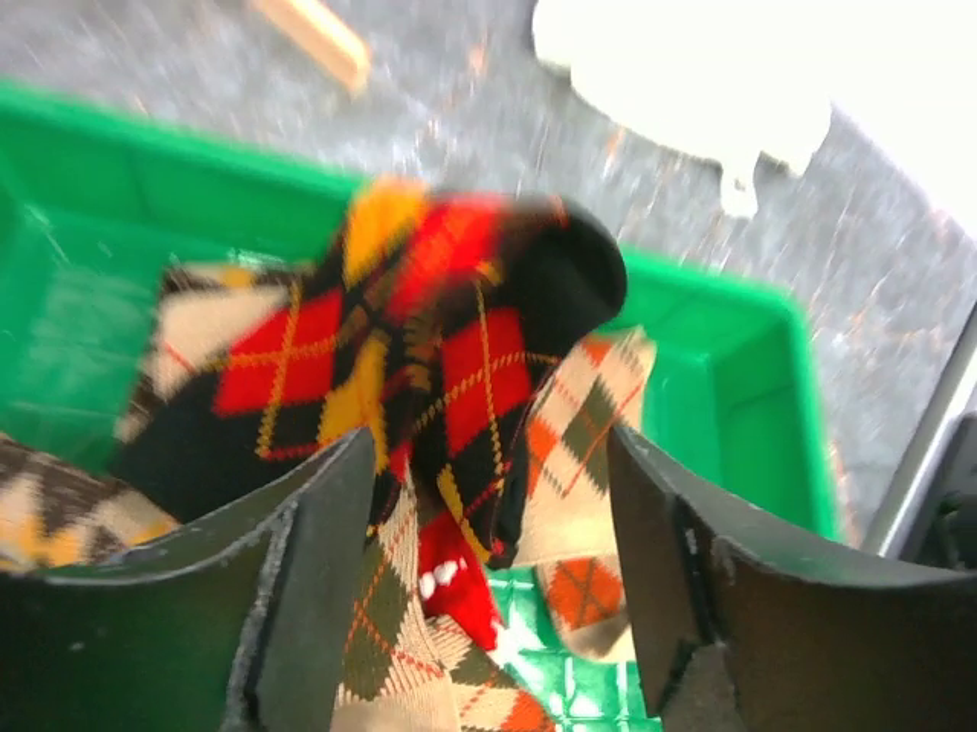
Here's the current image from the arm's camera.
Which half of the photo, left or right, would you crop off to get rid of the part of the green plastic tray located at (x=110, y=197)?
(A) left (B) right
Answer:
(A)
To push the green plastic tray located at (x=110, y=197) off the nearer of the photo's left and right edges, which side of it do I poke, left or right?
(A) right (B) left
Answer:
(A)
